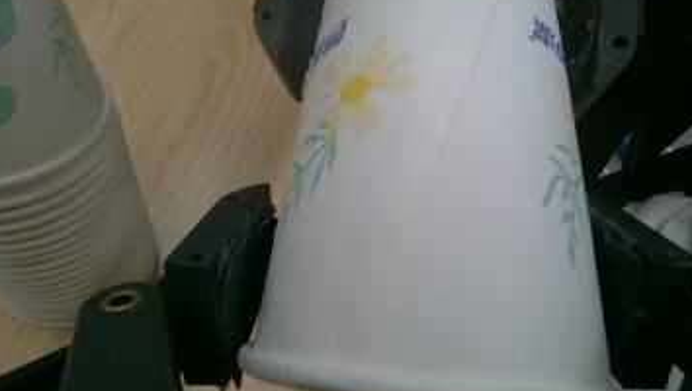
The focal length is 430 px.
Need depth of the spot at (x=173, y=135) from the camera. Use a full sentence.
The depth at the spot at (x=173, y=135) is 28.8 centimeters.

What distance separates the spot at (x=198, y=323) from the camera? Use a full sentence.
The estimated depth of the spot at (x=198, y=323) from the camera is 6.7 centimeters.

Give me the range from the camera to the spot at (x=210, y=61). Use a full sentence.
The range from the camera to the spot at (x=210, y=61) is 34.3 centimeters.

